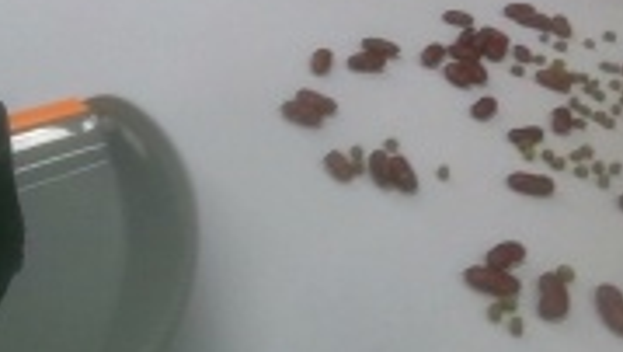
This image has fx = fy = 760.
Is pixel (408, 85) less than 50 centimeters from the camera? yes
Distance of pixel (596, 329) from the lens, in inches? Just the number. 8.9
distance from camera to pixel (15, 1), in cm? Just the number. 33.0
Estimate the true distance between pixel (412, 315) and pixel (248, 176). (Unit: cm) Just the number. 7.3
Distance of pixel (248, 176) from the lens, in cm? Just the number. 25.8
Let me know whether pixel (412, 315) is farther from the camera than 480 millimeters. no
